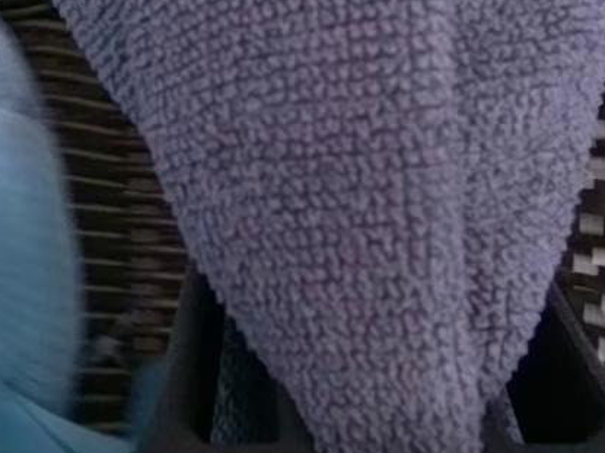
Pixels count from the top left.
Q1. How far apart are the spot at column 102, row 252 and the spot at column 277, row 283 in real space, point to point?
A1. 14cm

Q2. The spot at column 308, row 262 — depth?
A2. 7cm

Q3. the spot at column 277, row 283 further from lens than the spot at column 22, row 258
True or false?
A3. false

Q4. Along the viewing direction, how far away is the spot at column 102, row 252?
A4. 21cm

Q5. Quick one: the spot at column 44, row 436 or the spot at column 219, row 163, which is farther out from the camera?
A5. the spot at column 44, row 436

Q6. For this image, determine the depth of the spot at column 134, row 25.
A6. 8cm

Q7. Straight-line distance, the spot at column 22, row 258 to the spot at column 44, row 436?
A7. 3cm

